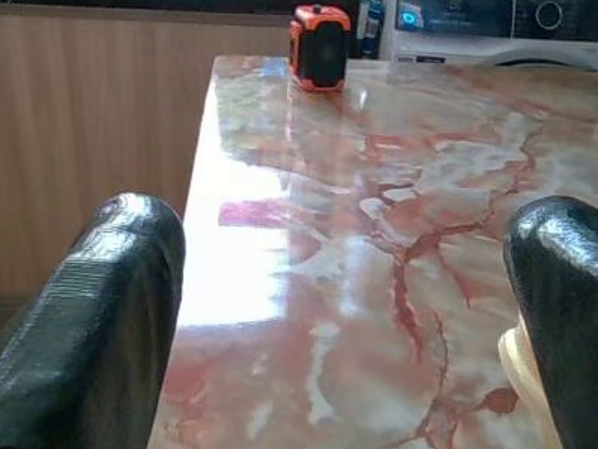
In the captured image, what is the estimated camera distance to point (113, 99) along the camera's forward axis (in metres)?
1.150

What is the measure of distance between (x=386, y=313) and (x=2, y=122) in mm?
1091

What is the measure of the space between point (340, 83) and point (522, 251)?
0.558 meters

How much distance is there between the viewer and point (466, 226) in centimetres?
39.4

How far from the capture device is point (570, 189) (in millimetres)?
455

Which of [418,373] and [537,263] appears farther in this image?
[418,373]

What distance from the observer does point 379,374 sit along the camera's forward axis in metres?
0.270

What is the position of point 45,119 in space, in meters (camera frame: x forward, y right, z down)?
(1.172, -0.488, -0.203)

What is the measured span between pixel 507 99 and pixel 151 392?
64.0 centimetres

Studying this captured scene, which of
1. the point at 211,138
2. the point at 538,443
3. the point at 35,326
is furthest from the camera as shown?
the point at 211,138

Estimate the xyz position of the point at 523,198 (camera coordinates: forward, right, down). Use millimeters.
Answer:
(435, 162, -18)

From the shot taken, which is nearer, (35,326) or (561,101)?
(35,326)

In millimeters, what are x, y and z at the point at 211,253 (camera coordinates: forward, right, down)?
(350, -50, 16)

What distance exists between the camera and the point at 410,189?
43.7cm

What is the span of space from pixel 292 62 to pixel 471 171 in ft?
0.912

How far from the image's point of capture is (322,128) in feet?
1.771

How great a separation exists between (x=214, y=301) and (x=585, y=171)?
0.340 m

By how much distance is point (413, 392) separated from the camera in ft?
0.860

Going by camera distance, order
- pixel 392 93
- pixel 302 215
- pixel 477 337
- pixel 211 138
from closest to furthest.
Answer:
pixel 477 337, pixel 302 215, pixel 211 138, pixel 392 93

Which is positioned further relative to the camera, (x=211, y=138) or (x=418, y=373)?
(x=211, y=138)

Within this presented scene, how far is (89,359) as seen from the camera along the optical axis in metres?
0.063

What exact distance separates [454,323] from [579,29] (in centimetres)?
73.2

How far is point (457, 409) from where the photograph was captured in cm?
25.5
